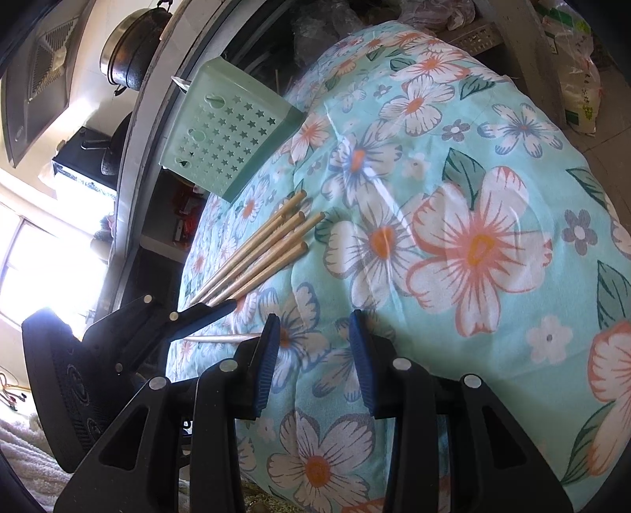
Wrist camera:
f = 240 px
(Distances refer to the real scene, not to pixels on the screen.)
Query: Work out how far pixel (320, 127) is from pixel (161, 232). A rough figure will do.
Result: around 982 mm
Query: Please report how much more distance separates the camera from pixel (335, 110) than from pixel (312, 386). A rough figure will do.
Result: around 93 mm
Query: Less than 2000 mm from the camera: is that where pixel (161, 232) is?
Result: yep
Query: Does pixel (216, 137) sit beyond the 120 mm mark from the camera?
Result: yep
